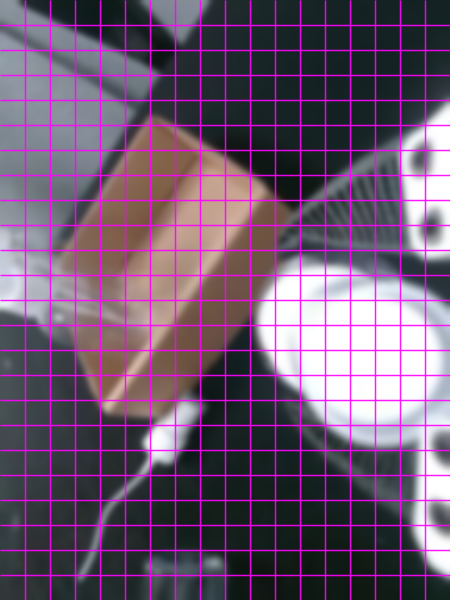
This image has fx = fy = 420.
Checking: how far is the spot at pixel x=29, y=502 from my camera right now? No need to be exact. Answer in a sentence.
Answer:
The spot at pixel x=29, y=502 sits about 347 millimetres away.
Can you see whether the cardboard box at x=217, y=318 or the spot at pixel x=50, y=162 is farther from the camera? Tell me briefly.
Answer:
Farther: the spot at pixel x=50, y=162
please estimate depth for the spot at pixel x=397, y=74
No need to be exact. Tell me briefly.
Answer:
Close to 236 millimetres.
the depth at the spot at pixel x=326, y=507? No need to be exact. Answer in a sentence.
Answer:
Its depth is about 198 millimetres.
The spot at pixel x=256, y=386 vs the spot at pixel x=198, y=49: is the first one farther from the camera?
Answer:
no
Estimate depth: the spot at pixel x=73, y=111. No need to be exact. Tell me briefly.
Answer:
Approximately 559 millimetres.
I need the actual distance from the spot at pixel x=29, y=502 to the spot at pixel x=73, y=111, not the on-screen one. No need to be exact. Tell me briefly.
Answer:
~467 millimetres
